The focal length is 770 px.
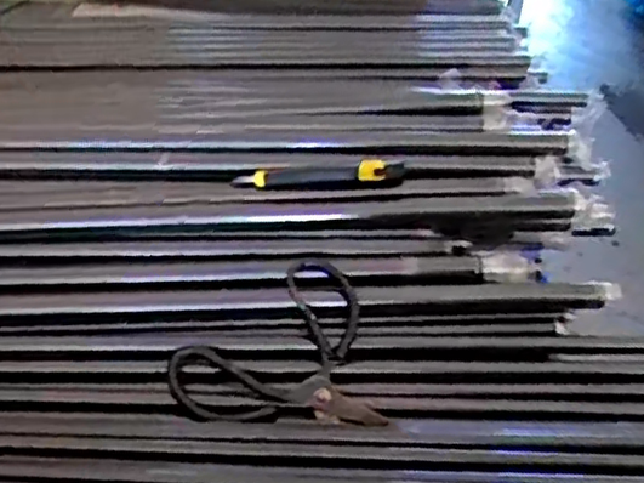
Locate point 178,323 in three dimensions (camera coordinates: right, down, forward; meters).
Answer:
(-0.117, 0.067, 0.640)

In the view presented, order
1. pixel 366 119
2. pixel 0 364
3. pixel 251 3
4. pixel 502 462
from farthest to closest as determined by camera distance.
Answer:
1. pixel 251 3
2. pixel 366 119
3. pixel 0 364
4. pixel 502 462

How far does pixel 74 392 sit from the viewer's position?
0.60 metres

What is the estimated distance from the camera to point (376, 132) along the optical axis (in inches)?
30.34

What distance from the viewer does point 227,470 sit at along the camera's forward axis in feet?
1.73

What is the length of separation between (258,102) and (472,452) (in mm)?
437

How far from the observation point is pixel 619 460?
0.53 meters

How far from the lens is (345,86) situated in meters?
0.86

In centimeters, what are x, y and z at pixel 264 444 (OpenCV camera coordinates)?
(-4.0, 14.5, 55.1)

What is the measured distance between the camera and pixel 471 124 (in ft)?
2.55

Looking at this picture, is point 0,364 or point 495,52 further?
point 495,52

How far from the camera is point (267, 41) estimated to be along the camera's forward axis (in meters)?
1.03

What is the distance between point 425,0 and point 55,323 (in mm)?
850

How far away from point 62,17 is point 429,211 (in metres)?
0.69

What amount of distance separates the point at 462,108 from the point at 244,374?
0.36 m

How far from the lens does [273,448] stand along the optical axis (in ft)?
1.79

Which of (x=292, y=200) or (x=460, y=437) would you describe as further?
(x=292, y=200)

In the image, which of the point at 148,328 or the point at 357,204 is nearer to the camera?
the point at 148,328

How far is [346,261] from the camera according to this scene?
68.0 cm

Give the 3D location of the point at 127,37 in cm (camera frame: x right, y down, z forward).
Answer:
(-26.6, -28.0, 107.0)

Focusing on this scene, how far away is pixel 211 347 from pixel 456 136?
327 mm

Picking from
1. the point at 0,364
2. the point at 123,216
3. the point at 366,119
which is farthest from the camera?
the point at 366,119

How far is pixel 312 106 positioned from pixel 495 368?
336mm
